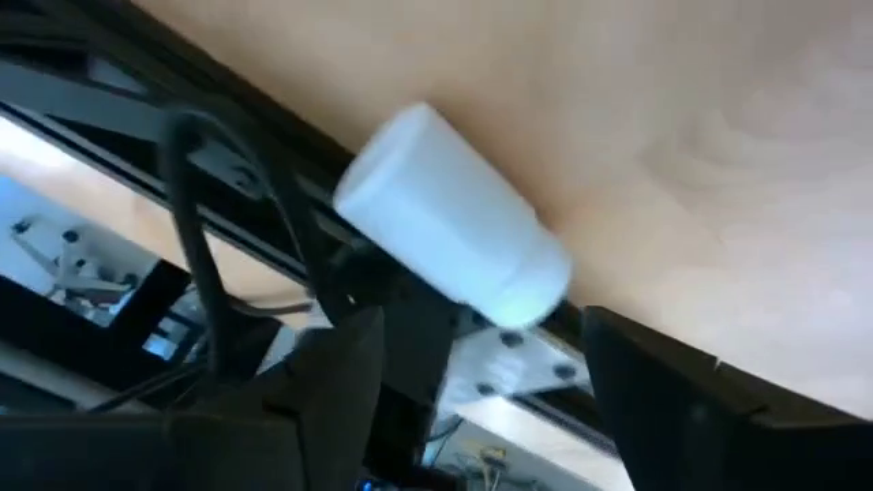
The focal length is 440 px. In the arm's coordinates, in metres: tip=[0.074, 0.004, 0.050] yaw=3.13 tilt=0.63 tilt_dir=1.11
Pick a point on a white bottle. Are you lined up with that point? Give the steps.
White bottle: pixel (450, 235)
Going straight down, the gripper lands at: (511, 220)
Error right in the image ≈ -0.015 m
Error up in the image ≈ 0.001 m
Image right, in the arm's axes = (cos(yaw), sin(yaw)) = (cos(3.13), sin(3.13)) = (-1.000, 0.012)
Image up, in the arm's axes = (-sin(yaw), cos(yaw)) = (-0.012, -1.000)
Move = error right × image right + error up × image up = -0.015 × (-1.000, 0.012) + 0.001 × (-0.012, -1.000) = (0.015, -0.001) m
New position = tip + move = (0.074, 0.004) + (0.015, -0.001) = (0.089, 0.003) m
Length of the move = √(0.015² + (-0.001)²) = 0.015 m
Lined up (within 0.02 m)? 0.015 < 0.02, so yes
